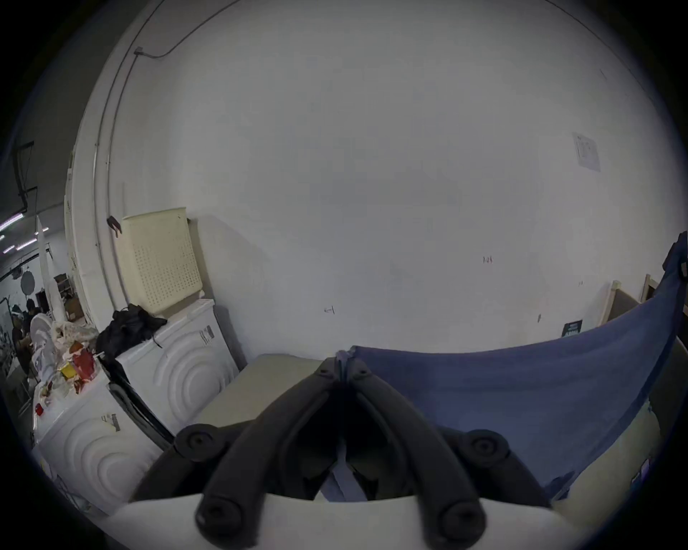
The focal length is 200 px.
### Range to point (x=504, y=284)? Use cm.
about 63.6 cm

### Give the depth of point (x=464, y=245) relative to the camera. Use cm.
about 63.8 cm

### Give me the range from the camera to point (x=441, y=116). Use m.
about 0.507 m

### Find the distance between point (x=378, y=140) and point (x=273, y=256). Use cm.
about 61.4 cm

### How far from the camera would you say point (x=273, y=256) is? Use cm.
about 83.1 cm

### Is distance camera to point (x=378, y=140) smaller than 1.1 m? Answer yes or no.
yes

